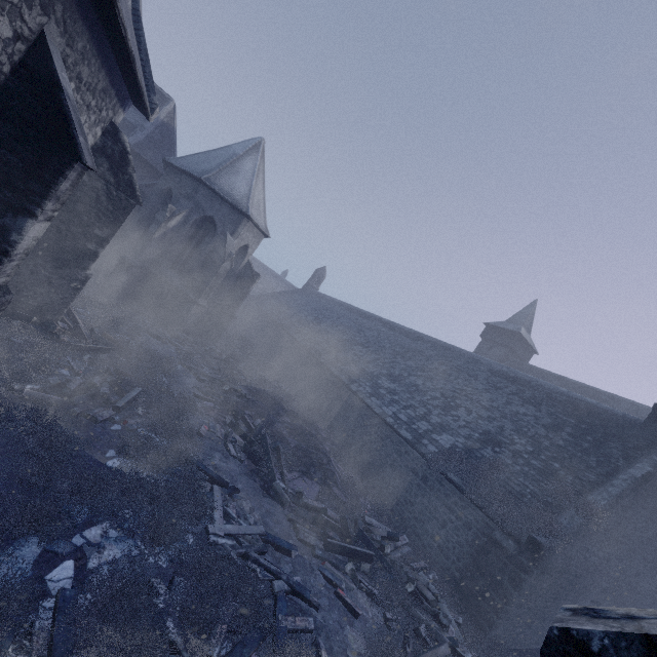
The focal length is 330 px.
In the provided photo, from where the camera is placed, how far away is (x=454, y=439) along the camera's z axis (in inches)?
546

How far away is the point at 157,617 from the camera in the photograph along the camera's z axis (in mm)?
4445

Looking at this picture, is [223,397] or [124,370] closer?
[124,370]

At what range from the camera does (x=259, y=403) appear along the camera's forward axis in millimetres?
13648

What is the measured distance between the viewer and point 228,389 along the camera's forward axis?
13.4 meters

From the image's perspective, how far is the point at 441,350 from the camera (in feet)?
76.6

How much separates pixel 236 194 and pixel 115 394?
41.0 feet

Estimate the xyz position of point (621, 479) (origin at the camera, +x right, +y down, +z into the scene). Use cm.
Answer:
(966, 499, 1083)

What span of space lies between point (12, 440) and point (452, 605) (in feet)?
38.0

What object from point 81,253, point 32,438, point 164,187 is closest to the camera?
point 32,438

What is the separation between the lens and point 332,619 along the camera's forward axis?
6484mm

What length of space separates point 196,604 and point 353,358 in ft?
61.2

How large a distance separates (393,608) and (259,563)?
3841mm

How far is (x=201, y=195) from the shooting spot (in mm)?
16625

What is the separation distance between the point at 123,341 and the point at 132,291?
5.73m

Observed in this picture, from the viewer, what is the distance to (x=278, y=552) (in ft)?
24.0

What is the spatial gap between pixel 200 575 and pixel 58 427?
403cm

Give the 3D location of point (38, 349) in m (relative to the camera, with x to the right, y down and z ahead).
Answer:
(-7.24, 0.53, 8.20)

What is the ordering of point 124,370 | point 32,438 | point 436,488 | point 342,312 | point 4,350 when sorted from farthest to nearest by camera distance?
point 342,312
point 436,488
point 124,370
point 4,350
point 32,438

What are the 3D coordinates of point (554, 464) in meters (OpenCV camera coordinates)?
(8.28, 4.98, 12.02)

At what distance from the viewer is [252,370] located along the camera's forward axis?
760 inches

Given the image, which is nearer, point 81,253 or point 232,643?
point 232,643

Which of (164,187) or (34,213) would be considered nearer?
(34,213)
